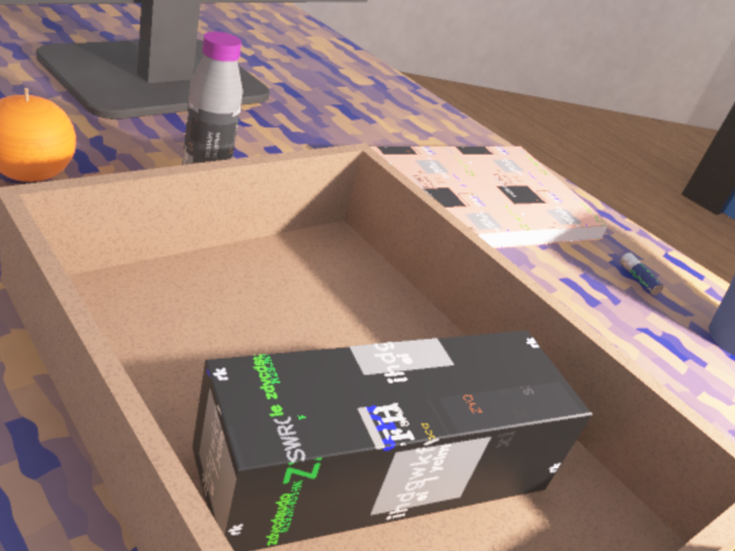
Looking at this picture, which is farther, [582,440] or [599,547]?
[582,440]

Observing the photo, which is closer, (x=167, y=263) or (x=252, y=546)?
(x=252, y=546)

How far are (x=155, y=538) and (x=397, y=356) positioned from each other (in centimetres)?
15.9

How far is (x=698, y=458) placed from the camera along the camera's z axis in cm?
42.7

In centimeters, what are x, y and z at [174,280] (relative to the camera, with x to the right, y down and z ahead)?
(-14.3, 0.4, 52.7)

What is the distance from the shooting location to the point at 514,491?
437 mm

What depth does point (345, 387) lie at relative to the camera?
0.378 metres

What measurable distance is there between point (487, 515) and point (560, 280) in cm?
30.1

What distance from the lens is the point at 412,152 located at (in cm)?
77.0

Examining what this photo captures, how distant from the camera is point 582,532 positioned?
1.418ft

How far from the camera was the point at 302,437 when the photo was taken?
34.4 centimetres

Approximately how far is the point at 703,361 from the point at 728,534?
0.283 metres

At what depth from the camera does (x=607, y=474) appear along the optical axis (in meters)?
0.476

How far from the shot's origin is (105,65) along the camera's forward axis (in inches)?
30.68

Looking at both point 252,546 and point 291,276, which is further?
point 291,276

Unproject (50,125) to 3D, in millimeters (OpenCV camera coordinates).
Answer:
(-250, -118, 559)

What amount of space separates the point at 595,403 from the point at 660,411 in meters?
0.046
